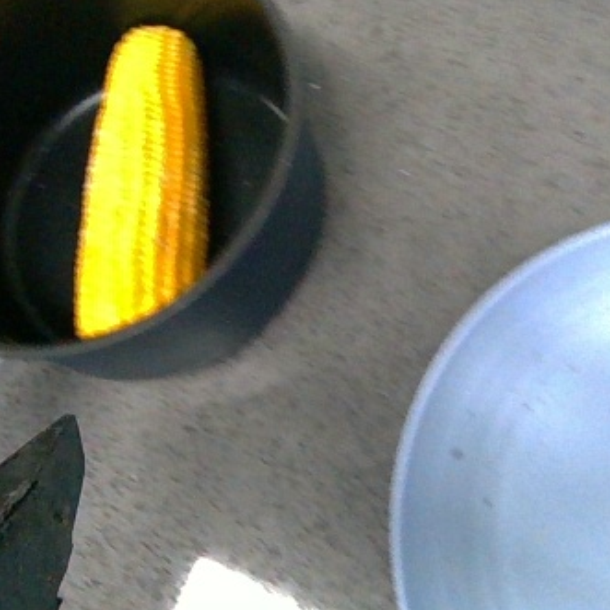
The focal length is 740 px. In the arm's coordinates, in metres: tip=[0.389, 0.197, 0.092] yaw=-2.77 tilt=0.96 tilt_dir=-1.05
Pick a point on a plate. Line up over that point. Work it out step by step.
Plate: at (555, 583)
Spot straight below the gripper: (430, 533)
Gap right in the image: about 0.041 m
Gap up in the image: about -0.016 m
Image right, in the arm's axes = (cos(yaw), sin(yaw)) = (cos(-2.77), sin(-2.77)) = (-0.932, -0.363)
Image up, in the arm's axes = (-sin(yaw), cos(yaw)) = (0.363, -0.932)
Move = gap right * image right + gap up * image up = 0.041 * (-0.932, -0.363) + (-0.016) * (0.363, -0.932) = (-0.044, 0.000) m
New position = tip + move = (0.389, 0.197) + (-0.044, 0.000) = (0.345, 0.197) m
Distance to move = sqrt((-0.044)^2 + 0.000^2) = 0.044 m
Lined up before moving (within 0.02 m)? 0.044 >= 0.02, so no
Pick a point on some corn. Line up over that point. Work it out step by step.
Corn: at (146, 207)
Spot straight below the gripper: (430, 533)
Gap right in the image: about -0.102 m
Gap up in the image: about 0.118 m
Image right, in the arm's axes = (cos(yaw), sin(yaw)) = (cos(-2.77), sin(-2.77)) = (-0.932, -0.363)
Image up, in the arm's axes = (-sin(yaw), cos(yaw)) = (0.363, -0.932)
Move = gap right * image right + gap up * image up = -0.102 * (-0.932, -0.363) + 0.118 * (0.363, -0.932) = (0.138, -0.073) m
New position = tip + move = (0.389, 0.197) + (0.138, -0.073) = (0.527, 0.124) m
Distance to move = sqrt(0.138^2 + (-0.073)^2) = 0.156 m
Lined up before moving (within 0.02 m)? 0.156 >= 0.02, so no
